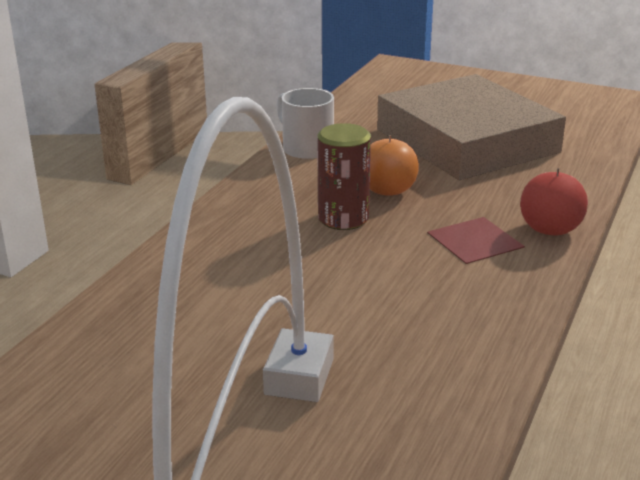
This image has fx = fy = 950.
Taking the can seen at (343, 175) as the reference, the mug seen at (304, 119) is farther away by 20cm.
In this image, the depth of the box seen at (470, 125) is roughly 136cm.
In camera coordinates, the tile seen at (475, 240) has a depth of 118cm.
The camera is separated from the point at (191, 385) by 94cm.
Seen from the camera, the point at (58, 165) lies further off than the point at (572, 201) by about 234cm.
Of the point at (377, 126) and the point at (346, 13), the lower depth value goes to the point at (377, 126).
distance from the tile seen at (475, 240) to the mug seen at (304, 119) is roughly 33cm
